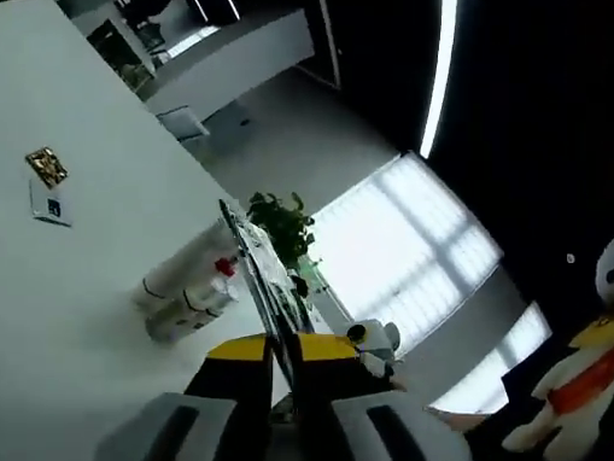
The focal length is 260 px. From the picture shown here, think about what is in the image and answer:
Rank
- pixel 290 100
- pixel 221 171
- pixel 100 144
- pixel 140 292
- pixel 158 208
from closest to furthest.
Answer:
pixel 140 292 < pixel 100 144 < pixel 158 208 < pixel 221 171 < pixel 290 100

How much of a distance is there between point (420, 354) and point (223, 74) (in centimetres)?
374.4

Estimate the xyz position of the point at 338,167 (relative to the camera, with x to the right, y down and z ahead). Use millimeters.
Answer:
(384, -757, 2999)

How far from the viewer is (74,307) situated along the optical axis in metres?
0.171

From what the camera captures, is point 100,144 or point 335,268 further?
point 335,268

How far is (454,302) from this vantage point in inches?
90.85

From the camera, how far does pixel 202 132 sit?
1.376 meters

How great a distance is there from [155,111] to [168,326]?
2971mm

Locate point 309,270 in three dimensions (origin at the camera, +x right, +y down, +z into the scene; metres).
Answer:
(0.020, 0.309, 1.942)

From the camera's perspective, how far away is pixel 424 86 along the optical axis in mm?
2188

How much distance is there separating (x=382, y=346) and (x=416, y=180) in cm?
290.3

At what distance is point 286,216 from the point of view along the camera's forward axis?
45.18 inches

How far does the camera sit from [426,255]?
2.521 meters

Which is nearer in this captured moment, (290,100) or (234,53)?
(234,53)

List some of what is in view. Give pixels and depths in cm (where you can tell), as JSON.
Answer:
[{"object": "green plant", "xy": [284, 225], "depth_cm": 112.1}, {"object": "white card", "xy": [51, 210]}, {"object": "red cap", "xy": [226, 268], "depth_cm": 32.6}, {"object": "white table", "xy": [0, 327]}, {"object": "plush toy", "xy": [597, 381]}, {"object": "small gold-topped box", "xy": [46, 164]}]

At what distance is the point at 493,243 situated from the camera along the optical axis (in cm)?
239.4

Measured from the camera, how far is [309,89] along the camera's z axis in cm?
348.3

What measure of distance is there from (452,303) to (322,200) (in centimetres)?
185.8
